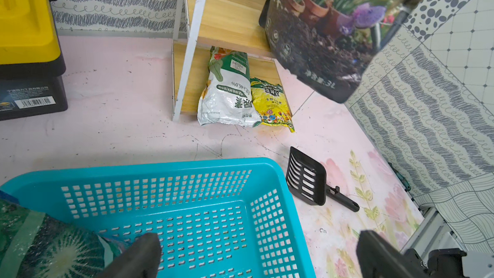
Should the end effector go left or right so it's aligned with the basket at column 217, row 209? Left.
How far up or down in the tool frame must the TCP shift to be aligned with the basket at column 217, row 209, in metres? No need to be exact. 0.22m down.
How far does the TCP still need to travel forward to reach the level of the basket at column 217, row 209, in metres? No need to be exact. 0.22m.
